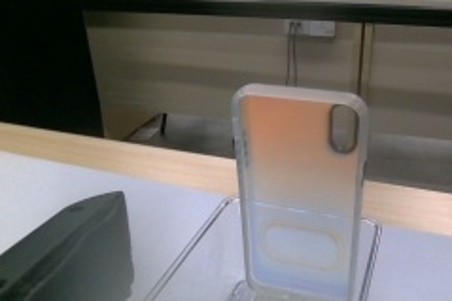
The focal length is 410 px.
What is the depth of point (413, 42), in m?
1.333
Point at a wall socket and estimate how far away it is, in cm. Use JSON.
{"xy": [312, 31], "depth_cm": 138.1}
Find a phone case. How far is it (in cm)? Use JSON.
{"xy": [301, 129], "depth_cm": 22.0}
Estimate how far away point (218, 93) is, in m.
1.589
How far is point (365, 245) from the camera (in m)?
0.335
